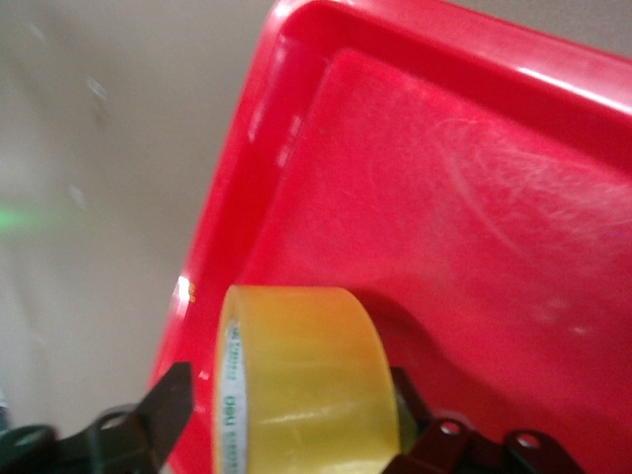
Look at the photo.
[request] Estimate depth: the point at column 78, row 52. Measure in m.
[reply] Maybe 0.411 meters.
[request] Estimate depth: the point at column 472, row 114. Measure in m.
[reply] Maybe 0.151 meters.
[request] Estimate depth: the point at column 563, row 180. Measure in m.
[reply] Maybe 0.133 meters.
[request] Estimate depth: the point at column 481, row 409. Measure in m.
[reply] Maybe 0.158 meters.
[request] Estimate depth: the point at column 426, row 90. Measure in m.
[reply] Maybe 0.163 meters.
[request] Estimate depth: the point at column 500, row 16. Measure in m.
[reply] Maybe 0.145 meters.
